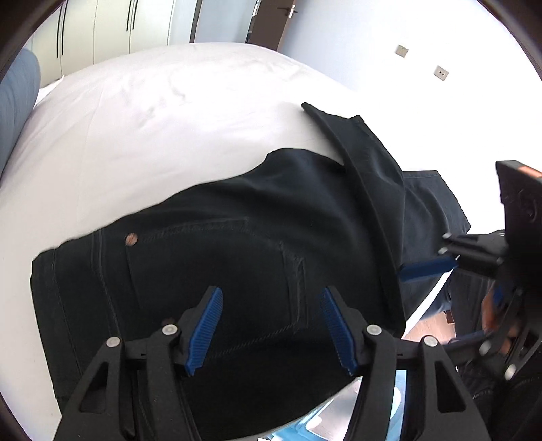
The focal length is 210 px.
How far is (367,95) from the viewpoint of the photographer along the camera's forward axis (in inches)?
47.57

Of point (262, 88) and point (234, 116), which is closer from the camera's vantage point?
point (234, 116)

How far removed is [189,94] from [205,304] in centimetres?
51.1

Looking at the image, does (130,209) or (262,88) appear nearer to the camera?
(130,209)

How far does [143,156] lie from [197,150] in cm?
8.9

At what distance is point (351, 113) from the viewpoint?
0.527 m

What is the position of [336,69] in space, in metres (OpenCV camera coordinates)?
(0.565, -1.419, 1.313)

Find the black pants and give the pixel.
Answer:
[236, 244]

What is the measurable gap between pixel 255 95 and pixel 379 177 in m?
0.371

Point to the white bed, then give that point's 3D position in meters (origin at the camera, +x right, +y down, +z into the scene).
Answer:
(152, 112), at (-0.251, -0.259, 0.334)

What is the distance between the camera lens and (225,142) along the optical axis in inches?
12.54

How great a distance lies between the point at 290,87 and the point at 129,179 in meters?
0.549

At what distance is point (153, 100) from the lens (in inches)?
14.25

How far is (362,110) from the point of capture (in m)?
0.576

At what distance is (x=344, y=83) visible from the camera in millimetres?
1324

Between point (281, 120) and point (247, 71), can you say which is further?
point (247, 71)

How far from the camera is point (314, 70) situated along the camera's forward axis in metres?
0.764

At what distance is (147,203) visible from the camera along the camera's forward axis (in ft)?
0.751

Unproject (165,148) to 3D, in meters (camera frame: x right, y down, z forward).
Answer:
(-0.171, -0.140, 0.285)
